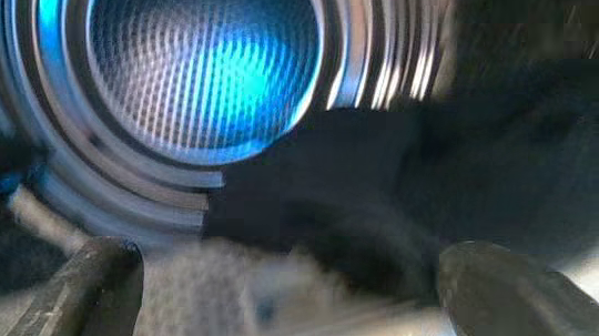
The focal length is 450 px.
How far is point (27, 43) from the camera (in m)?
0.562
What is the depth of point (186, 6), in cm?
58.5
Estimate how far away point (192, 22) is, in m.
0.589
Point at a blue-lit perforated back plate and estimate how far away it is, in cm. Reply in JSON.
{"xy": [205, 40], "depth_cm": 59.2}
